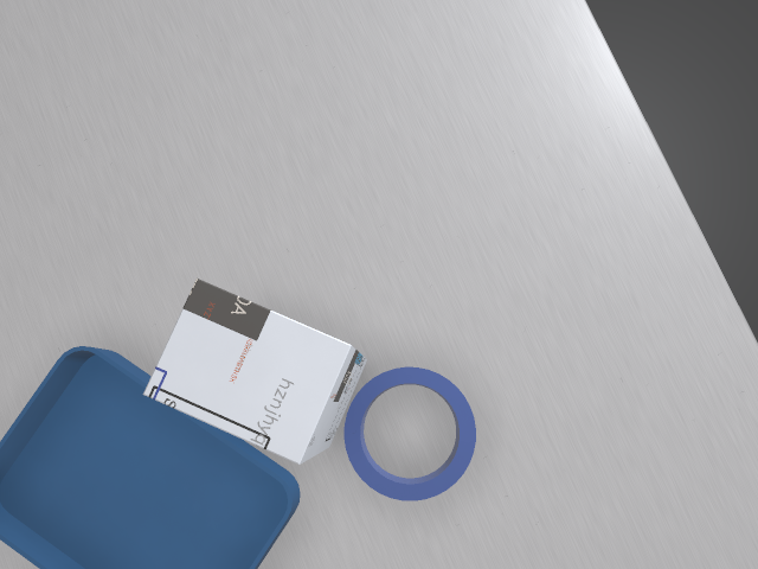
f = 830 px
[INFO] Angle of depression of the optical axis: 82 degrees
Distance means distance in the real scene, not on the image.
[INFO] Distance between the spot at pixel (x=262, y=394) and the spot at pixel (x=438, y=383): 18.1cm
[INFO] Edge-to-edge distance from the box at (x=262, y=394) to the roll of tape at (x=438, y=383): 0.5cm
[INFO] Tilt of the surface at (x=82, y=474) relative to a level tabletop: 0 degrees
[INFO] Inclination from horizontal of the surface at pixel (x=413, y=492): 0 degrees
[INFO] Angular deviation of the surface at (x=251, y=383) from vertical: 90 degrees
